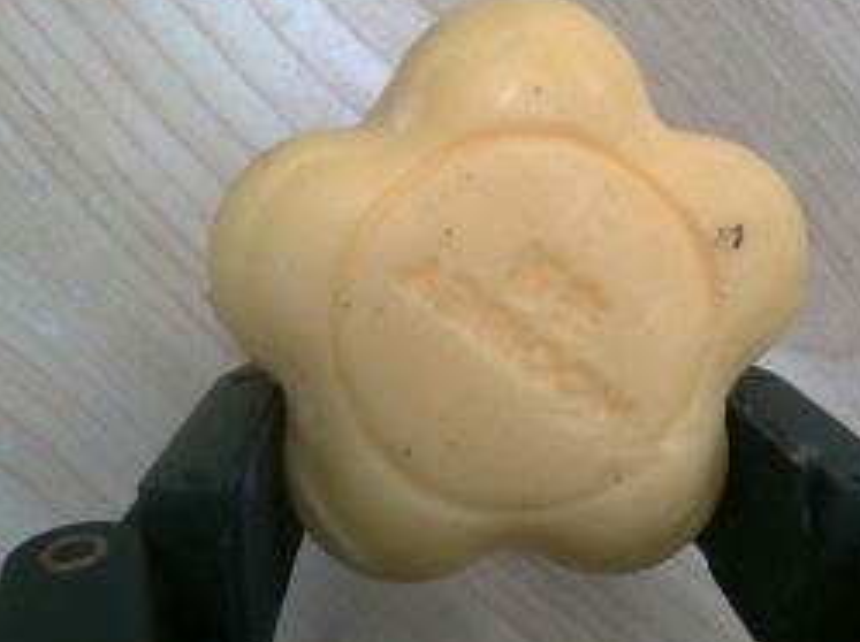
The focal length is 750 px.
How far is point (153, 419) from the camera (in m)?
0.127
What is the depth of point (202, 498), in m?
0.065
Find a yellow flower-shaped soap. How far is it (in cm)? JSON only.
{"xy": [505, 288], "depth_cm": 6.6}
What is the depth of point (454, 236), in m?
0.065
